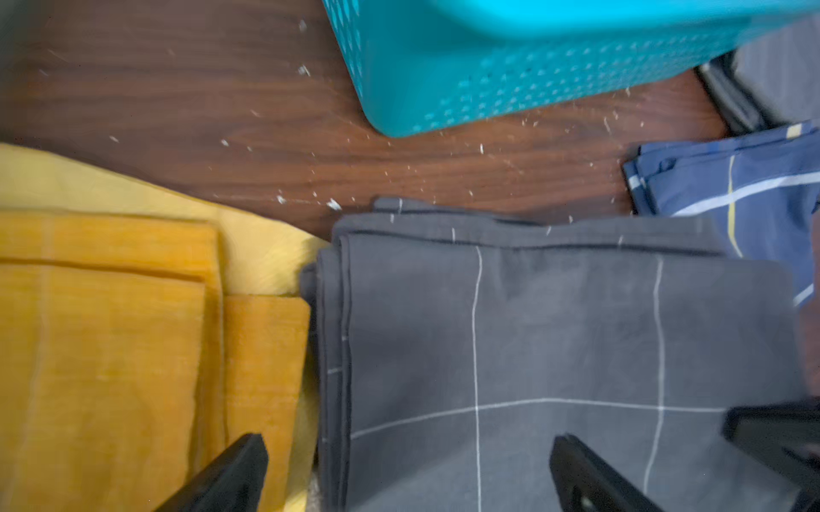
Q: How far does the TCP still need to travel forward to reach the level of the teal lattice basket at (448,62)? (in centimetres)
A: ~5.1 cm
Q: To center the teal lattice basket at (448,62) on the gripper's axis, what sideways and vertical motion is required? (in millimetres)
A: Right by 13 mm; up by 101 mm
